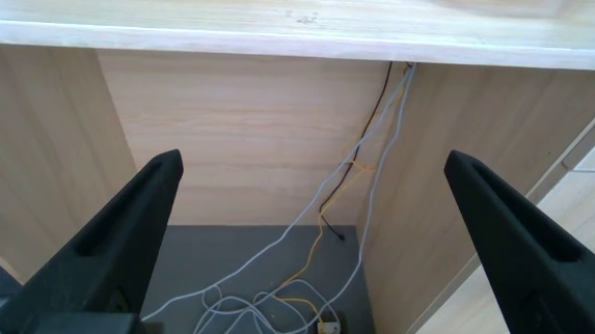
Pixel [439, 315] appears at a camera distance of 31 in.
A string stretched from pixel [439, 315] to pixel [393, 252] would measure 10 in.
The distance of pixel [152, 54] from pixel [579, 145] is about 34 in.
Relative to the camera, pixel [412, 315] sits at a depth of 35 in.
